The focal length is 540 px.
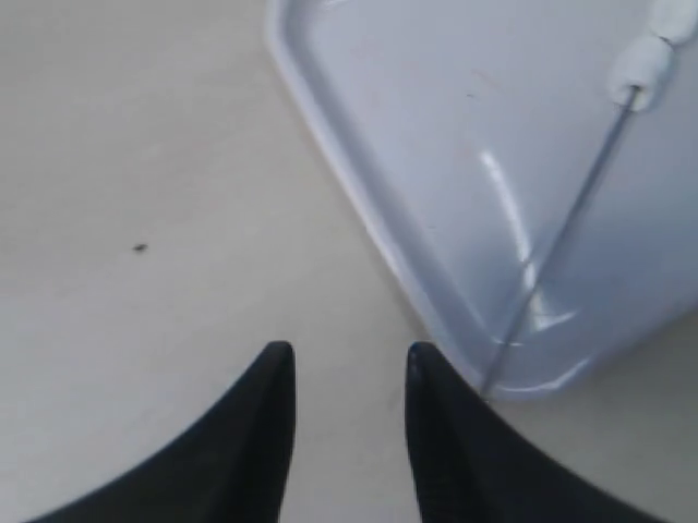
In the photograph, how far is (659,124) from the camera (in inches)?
8.77

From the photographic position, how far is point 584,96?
223 millimetres

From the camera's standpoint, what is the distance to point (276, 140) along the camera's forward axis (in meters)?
0.215

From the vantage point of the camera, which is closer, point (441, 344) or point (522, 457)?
point (522, 457)

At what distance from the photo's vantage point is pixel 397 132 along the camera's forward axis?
8.48 inches

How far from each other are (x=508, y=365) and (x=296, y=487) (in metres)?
0.089

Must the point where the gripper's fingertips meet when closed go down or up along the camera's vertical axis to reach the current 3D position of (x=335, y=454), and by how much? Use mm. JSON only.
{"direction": "down", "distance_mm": 46}

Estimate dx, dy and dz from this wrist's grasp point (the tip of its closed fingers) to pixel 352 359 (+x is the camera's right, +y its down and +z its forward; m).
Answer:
(0.000, 0.014, 0.081)

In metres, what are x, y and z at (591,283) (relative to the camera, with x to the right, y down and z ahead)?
(0.094, 0.018, 0.209)

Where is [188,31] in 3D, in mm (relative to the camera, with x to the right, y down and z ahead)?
(-65, -85, 222)

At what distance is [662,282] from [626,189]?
0.128 ft

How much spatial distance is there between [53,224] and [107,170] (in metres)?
0.028

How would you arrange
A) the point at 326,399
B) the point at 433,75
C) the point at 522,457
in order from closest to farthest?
the point at 522,457, the point at 326,399, the point at 433,75

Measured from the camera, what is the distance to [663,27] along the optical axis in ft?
0.757

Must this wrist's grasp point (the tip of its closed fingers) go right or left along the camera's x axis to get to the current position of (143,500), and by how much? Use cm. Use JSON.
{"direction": "left", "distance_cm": 2.5}

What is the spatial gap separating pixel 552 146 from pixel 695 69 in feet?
0.239

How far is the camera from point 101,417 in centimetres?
19.2

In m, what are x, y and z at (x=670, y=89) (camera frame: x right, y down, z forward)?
(0.134, -0.062, 0.226)

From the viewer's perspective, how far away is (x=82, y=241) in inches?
8.00

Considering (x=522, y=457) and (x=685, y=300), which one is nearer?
(x=522, y=457)

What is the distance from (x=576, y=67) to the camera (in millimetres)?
225

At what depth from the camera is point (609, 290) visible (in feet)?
0.684

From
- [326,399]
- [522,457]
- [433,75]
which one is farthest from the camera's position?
[433,75]

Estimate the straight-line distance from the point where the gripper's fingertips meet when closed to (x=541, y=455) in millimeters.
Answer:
50

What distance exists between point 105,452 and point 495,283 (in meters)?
0.154

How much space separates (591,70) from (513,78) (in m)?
0.034
